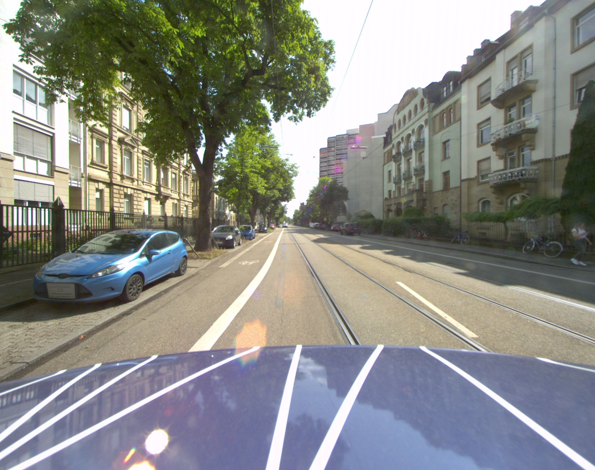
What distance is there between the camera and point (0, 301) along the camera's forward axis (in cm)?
509

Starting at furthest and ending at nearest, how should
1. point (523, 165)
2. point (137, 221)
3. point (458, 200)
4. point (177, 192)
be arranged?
point (177, 192) → point (458, 200) → point (523, 165) → point (137, 221)

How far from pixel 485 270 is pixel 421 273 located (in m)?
2.60

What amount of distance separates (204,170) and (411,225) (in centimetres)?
2033

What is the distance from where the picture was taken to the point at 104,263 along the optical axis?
16.6 feet

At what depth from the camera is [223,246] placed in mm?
14847

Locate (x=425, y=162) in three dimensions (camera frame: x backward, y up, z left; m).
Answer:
(-29.66, 9.09, -16.10)

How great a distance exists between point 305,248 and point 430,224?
1375 cm

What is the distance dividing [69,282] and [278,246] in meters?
13.4

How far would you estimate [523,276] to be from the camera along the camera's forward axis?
7616 mm

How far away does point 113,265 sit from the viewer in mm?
5076

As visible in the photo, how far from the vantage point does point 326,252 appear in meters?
13.8

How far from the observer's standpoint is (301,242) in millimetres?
20101

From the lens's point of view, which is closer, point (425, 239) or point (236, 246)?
point (236, 246)

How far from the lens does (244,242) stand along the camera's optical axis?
67.3 ft

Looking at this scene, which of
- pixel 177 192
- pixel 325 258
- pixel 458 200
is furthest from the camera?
pixel 177 192

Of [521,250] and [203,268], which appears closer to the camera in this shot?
[203,268]

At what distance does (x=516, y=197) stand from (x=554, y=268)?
41.5 ft

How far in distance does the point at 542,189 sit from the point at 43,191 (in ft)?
104

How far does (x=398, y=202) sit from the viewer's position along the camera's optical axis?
1336 inches

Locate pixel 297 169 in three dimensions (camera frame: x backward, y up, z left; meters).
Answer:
(-26.61, 7.30, -0.01)

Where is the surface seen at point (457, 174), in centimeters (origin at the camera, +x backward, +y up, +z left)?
(-2479, 633, -1676)

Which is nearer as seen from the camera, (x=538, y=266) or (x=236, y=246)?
(x=538, y=266)
